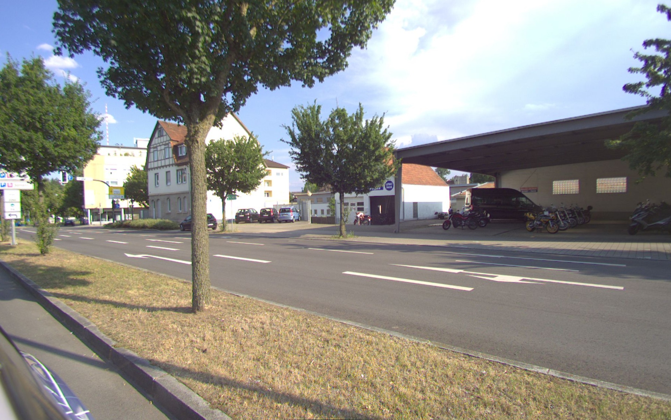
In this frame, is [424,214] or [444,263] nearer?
[444,263]

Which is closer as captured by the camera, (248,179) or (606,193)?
(248,179)

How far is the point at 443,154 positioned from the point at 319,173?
8.57m

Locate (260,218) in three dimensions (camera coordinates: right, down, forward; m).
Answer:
(-7.17, 1.01, 35.61)

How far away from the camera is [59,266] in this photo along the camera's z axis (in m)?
9.42

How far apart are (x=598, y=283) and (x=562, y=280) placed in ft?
1.94

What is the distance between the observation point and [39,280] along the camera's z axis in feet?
24.3

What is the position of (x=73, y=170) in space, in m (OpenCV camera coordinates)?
(-8.83, -1.26, 11.99)

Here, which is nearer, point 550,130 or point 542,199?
point 550,130

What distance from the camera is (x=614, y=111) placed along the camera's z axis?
14.1 metres

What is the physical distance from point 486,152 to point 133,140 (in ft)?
265

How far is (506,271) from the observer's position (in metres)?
8.25

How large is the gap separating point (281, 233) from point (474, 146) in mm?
13480

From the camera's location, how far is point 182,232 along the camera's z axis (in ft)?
99.8

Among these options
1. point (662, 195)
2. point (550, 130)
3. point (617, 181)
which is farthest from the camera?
point (617, 181)

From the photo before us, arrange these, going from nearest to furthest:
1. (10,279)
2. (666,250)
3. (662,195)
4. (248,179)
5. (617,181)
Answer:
1. (10,279)
2. (666,250)
3. (248,179)
4. (662,195)
5. (617,181)

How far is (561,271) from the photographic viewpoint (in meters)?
8.24

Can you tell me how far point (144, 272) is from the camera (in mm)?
8218

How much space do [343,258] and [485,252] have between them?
5079 mm

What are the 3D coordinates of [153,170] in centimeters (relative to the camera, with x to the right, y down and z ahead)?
(-2125, -451, 4190)

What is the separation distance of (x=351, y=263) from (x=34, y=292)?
705 centimetres

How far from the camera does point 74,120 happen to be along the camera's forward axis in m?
11.6

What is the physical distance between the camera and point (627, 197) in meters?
28.5
